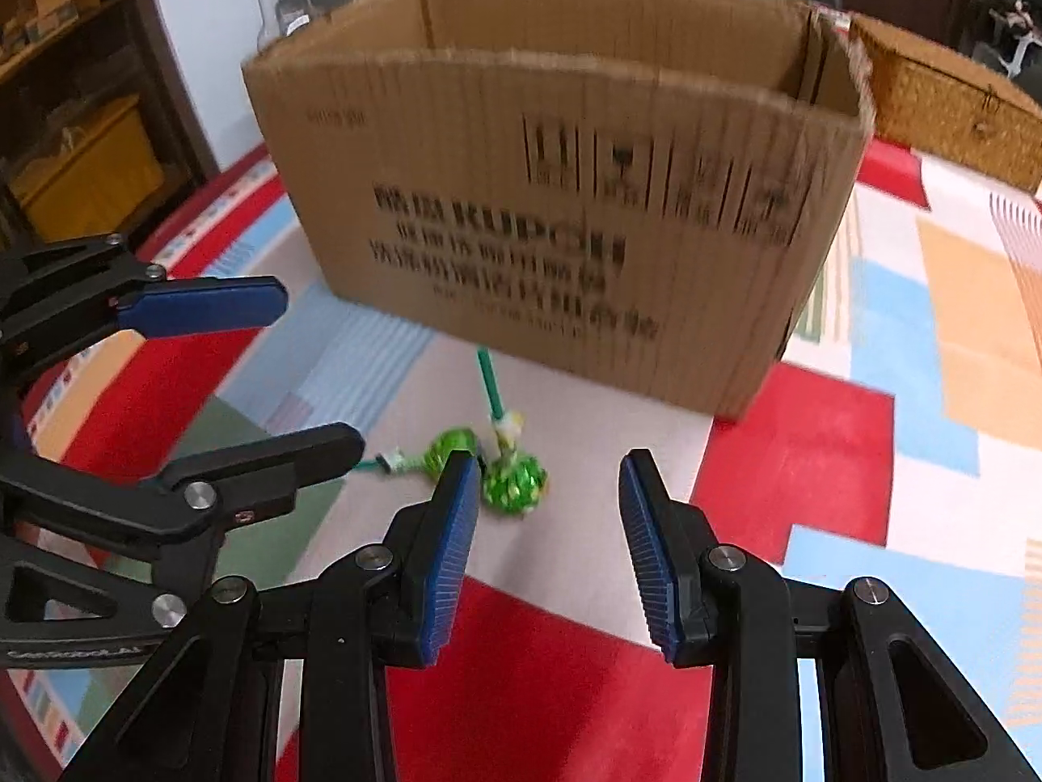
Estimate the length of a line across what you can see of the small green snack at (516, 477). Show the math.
Real size ~ 2.5 cm
Opposite edges: (503, 512), (526, 453)
Size in the image = sqrt((526 - 503)**2 + (512 - 453)**2) = 63 px
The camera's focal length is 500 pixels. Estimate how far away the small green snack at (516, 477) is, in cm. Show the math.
Depth = focal length * real size / size in the image = 500 * 2.5 / 63 = 19.8 cm
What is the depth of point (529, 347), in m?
0.23
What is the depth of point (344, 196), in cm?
19.6
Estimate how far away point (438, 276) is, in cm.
21.5
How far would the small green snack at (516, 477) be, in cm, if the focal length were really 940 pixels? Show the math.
Depth = focal length * real size / size in the image = 940 * 2.5 / 63 = 37.3 cm
